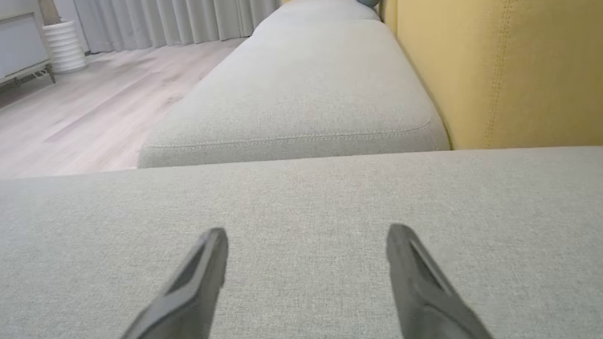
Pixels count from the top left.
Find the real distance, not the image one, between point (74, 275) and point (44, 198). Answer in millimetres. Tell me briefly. Roughly 204 millimetres in a straight line.
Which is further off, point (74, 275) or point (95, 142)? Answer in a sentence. Point (95, 142) is the more distant one.
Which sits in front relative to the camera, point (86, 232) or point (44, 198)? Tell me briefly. Point (86, 232).
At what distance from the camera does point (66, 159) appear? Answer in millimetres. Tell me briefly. About 1609 millimetres.
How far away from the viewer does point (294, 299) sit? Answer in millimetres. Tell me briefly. 271 millimetres, roughly.
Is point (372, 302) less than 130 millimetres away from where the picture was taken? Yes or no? No
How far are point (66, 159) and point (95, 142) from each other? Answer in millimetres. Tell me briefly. Just about 167 millimetres.
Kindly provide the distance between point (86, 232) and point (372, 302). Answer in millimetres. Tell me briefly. About 288 millimetres apart.
